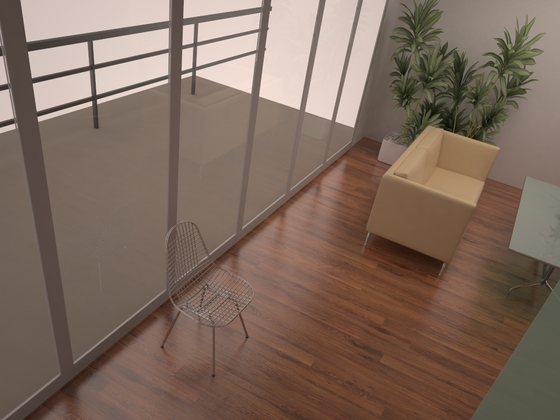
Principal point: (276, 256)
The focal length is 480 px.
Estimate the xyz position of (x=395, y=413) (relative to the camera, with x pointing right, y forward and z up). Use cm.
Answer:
(81, 329, -107)

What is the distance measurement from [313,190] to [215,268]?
1965 millimetres

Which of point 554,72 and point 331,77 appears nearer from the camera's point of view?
point 331,77

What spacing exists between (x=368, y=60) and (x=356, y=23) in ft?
3.12

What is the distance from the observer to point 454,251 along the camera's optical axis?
4.51m

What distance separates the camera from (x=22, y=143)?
6.89 feet

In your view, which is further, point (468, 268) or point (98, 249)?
point (468, 268)

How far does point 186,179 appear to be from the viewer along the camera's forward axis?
3397 millimetres

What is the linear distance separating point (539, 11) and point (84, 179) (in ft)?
18.8

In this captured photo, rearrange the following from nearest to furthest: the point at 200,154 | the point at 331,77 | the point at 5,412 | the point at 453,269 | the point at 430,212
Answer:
1. the point at 5,412
2. the point at 200,154
3. the point at 430,212
4. the point at 453,269
5. the point at 331,77

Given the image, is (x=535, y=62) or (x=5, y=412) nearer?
(x=5, y=412)

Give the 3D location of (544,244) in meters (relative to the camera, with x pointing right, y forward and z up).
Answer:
(2.42, 4.35, 0.11)

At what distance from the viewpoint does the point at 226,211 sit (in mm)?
4167

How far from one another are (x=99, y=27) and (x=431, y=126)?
4461 mm

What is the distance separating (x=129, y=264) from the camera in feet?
10.4

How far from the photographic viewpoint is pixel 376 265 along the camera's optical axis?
467cm

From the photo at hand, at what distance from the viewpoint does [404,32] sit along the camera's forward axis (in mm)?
5967

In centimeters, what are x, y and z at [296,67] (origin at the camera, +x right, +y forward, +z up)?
(18, 428, 168)

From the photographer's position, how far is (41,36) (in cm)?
199

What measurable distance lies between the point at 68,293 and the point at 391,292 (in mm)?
2751

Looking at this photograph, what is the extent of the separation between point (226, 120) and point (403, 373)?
90.1 inches

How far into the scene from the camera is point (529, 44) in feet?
17.3

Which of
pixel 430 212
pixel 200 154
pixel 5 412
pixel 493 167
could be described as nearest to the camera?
pixel 5 412
